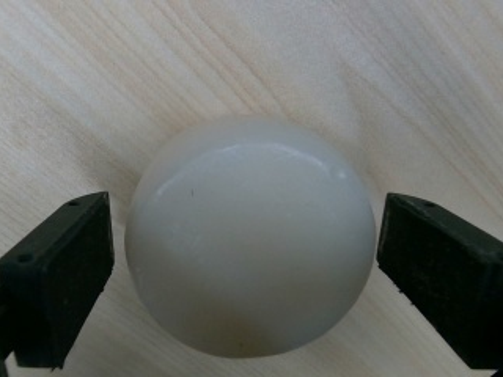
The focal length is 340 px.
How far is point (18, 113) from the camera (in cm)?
10.5
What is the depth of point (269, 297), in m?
0.083
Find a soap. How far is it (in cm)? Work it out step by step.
Pixel: (250, 236)
Edge pixels: (126, 237), (374, 237)
Size in pixels = 374 - 126 = 248 px
Real size: about 6.0 cm
Depth = focal length * real size / size in pixels = 340 * 6.0 / 248 = 8.2 cm
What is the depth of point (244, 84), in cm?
10.7
